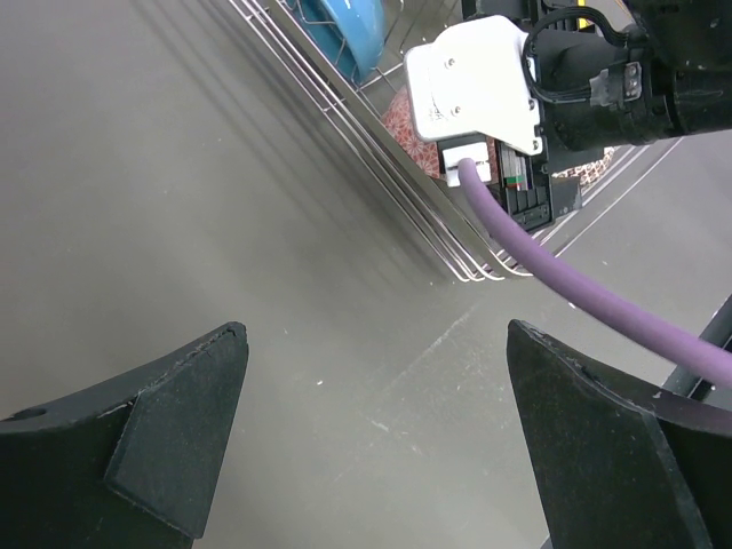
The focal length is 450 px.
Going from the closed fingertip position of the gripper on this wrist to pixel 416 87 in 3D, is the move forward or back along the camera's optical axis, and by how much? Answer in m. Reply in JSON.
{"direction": "forward", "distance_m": 0.045}

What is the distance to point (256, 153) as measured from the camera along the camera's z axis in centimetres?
39.2

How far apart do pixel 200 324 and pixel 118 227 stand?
102 millimetres

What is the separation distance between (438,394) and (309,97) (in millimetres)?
292

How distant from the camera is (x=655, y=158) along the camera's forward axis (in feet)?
1.615

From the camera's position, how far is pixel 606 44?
21.3cm

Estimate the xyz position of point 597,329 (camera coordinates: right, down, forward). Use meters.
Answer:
(0.217, 0.053, 0.427)

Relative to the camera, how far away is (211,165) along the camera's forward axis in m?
0.381

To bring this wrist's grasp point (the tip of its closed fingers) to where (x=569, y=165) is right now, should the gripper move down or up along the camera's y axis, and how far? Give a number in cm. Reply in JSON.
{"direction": "up", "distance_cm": 8.1}

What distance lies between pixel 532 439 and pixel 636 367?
1.222 ft

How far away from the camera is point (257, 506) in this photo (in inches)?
13.02

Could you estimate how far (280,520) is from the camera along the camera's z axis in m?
0.332

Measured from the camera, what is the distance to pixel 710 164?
50.9cm

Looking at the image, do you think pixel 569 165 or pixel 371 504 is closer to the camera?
pixel 569 165

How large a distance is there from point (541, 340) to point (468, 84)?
0.391ft

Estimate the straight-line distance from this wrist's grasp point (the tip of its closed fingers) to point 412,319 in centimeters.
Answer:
24.3

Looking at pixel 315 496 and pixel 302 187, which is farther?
pixel 302 187

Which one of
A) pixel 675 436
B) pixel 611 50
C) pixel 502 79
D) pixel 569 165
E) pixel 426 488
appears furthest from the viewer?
pixel 426 488

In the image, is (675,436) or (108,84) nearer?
(675,436)

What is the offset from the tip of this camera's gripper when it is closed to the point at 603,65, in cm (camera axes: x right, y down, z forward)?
(11.0, -12.0, 6.3)

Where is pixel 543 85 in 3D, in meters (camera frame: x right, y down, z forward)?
(0.089, -0.098, 0.228)

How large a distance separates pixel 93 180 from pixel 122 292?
9.7 cm

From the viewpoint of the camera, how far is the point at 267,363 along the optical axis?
1.165 feet

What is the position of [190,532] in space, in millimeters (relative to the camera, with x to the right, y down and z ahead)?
(-44, 62, 106)

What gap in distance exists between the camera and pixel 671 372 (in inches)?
17.25

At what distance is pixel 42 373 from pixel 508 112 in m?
0.352

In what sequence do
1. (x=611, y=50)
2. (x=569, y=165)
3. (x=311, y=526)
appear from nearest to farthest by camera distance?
1. (x=611, y=50)
2. (x=569, y=165)
3. (x=311, y=526)
